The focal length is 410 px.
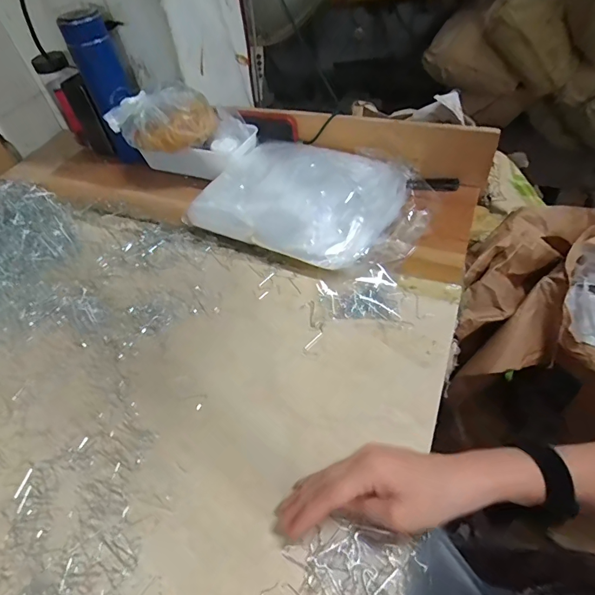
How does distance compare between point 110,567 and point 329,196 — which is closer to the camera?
point 110,567

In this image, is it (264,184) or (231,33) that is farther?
(231,33)

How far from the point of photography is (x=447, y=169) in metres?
0.586

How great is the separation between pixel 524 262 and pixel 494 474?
13.85 inches

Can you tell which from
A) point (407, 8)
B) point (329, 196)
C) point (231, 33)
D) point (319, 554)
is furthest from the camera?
point (407, 8)

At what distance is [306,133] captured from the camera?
628 mm

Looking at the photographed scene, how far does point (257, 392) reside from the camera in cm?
42.2

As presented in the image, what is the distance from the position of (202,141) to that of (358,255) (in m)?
0.316

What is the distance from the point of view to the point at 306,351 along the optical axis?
0.447 metres

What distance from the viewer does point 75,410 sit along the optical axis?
425 mm

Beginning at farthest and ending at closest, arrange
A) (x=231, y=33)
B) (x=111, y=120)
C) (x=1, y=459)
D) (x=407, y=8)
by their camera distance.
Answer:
(x=407, y=8) → (x=231, y=33) → (x=111, y=120) → (x=1, y=459)

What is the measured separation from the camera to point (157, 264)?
0.552 m

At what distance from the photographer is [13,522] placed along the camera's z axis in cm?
35.6

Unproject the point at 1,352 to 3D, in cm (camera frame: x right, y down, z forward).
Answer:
(-35.0, 6.5, 48.1)

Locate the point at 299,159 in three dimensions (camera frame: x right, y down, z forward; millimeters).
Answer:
(3, -196, 576)

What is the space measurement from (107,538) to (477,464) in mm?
309

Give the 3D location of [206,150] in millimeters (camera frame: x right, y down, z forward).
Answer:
(-136, -222, 611)

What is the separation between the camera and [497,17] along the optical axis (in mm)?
1317

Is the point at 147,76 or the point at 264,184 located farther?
the point at 147,76

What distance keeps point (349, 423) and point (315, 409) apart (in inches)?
1.41

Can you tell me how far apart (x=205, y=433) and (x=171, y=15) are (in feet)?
1.920

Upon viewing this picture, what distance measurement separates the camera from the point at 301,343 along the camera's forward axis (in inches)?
17.96
